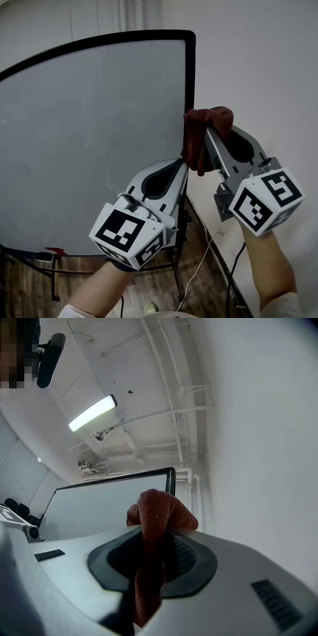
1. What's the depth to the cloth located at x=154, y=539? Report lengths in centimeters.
7.8 centimetres
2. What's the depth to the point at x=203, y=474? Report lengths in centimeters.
211.2 centimetres
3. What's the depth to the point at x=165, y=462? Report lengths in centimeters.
249.5 centimetres
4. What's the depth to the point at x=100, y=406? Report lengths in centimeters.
106.2 centimetres
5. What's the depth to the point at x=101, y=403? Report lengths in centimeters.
104.2 centimetres
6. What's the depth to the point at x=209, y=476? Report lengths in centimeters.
187.0 centimetres
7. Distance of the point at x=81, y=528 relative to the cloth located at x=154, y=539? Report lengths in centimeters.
33.8 centimetres
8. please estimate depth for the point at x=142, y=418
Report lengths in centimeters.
128.2 centimetres
